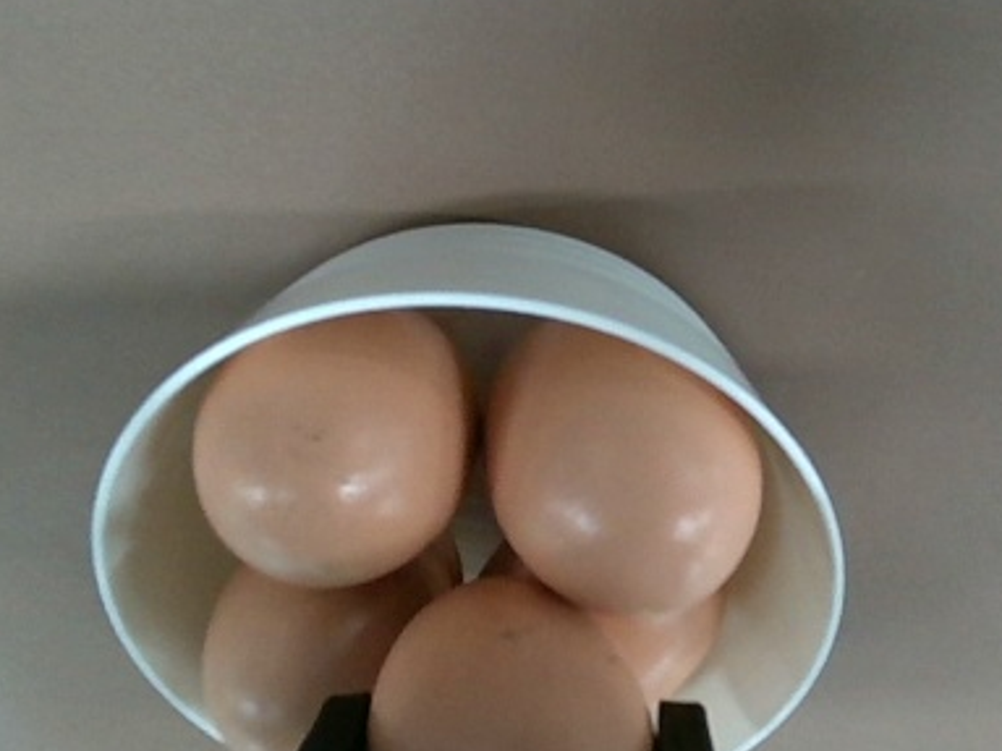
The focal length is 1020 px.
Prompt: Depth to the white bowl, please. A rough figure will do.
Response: Approximately 14 centimetres.

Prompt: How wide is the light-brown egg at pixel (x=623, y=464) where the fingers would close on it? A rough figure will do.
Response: Approximately 4 centimetres.

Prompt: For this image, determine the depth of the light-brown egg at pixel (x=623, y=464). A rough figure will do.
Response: Approximately 14 centimetres.

